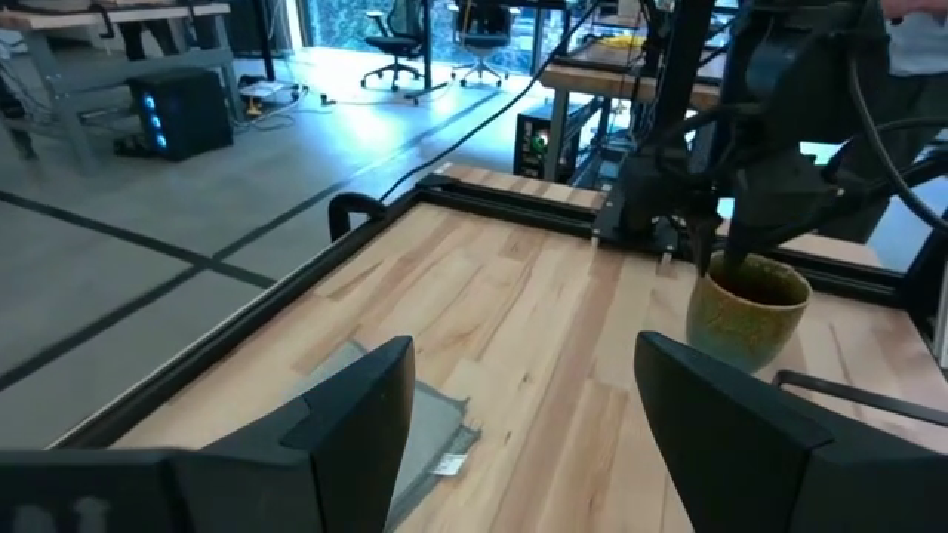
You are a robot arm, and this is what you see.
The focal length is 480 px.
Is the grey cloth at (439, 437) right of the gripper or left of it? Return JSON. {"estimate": "left"}
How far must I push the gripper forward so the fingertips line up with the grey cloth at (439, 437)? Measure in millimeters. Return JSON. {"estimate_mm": 252}
